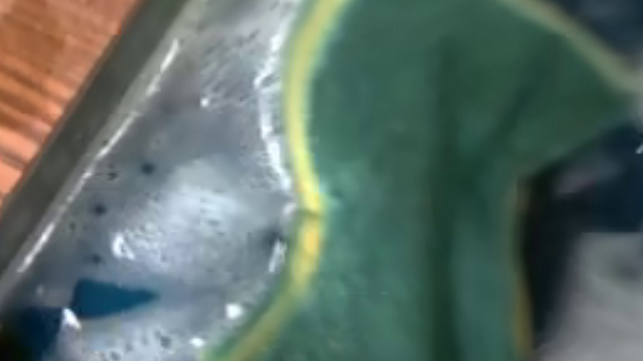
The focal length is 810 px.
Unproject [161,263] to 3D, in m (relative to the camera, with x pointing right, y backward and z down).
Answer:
(-0.036, -0.197, 0.019)

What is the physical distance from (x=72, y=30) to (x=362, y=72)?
2.58 inches

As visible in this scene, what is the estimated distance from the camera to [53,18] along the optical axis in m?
0.177

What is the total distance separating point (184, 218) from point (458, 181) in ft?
0.220

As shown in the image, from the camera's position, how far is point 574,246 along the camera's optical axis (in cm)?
20.5

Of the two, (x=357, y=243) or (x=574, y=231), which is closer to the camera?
(x=357, y=243)

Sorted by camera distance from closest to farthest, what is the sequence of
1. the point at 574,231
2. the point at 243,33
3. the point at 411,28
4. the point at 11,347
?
the point at 11,347 → the point at 411,28 → the point at 243,33 → the point at 574,231

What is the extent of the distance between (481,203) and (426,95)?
0.084ft

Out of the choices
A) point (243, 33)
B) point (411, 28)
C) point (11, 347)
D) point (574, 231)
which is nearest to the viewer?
point (11, 347)

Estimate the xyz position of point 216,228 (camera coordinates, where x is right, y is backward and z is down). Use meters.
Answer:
(-0.024, -0.195, 0.011)

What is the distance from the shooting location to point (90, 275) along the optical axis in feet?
0.647

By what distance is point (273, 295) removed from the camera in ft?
0.619

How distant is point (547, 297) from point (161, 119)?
108mm

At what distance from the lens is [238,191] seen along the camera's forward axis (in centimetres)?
19.1

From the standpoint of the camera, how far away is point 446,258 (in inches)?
6.60

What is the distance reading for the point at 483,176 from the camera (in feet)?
0.527

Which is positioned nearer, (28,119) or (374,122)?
(374,122)

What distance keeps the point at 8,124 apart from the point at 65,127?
0.012 metres

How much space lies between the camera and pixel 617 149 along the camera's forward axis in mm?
195

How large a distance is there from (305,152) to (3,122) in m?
0.068

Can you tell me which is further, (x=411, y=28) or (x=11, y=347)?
(x=411, y=28)

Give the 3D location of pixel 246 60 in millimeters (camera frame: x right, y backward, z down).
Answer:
(-16, -180, -27)

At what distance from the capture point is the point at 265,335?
0.610 feet
